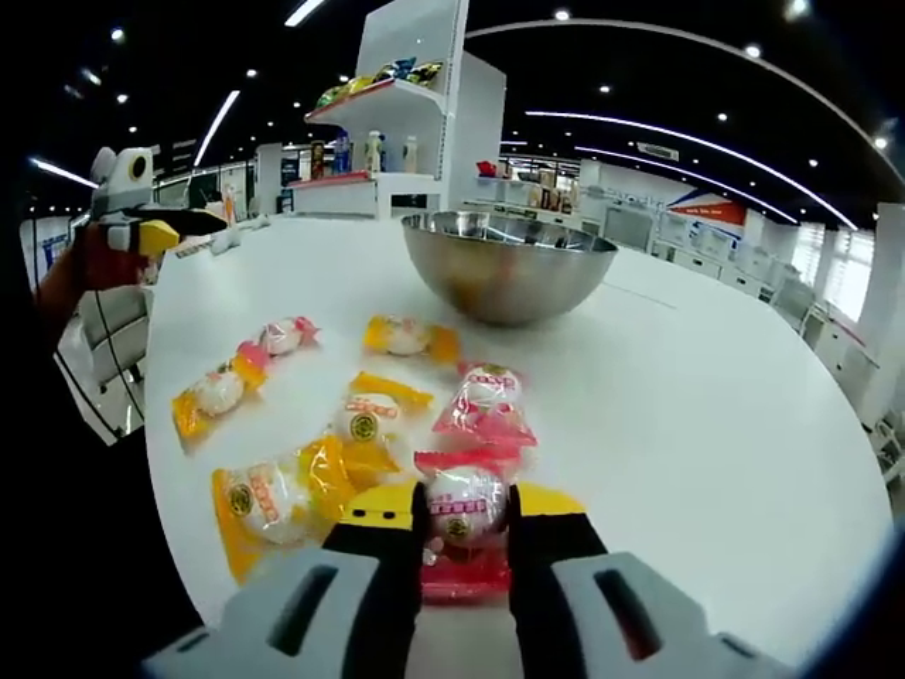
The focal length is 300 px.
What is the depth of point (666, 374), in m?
0.223
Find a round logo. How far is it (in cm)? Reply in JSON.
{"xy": [362, 427], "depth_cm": 13.2}
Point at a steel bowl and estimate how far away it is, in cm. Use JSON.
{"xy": [506, 269], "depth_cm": 18.9}
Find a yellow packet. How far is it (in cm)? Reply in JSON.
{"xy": [393, 335], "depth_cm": 21.0}
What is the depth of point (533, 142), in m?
5.217
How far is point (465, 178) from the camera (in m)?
2.751
